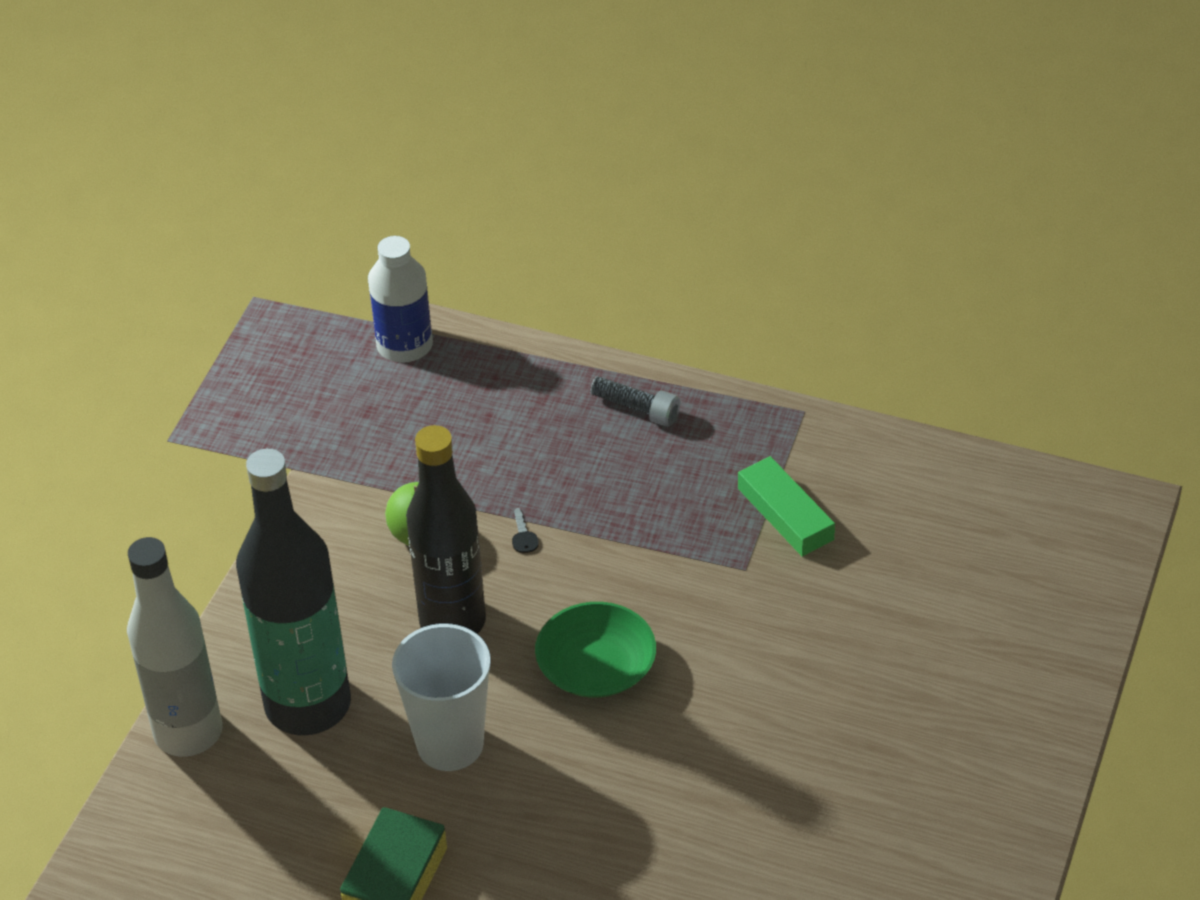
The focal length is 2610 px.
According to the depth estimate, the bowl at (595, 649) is 7.5 feet from the camera.
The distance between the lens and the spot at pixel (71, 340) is 12.9 feet.
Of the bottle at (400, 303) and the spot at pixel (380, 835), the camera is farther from the bottle at (400, 303).
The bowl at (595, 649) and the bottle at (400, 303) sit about 1.4 feet from each other.
